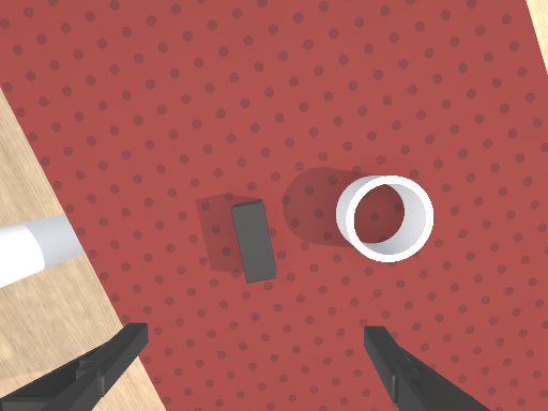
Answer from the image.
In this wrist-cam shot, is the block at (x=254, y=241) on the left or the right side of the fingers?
It's left for the block at (x=254, y=241).
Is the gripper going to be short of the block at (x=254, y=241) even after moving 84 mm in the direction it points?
yes
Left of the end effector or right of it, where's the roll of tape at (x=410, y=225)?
For the roll of tape at (x=410, y=225), it's right.
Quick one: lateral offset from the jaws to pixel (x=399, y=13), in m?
0.143 m right, approximately.
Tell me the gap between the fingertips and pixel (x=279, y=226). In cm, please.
About 23.1 cm straight-line.
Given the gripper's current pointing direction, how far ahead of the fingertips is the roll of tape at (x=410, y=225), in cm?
It's 21.5 cm.
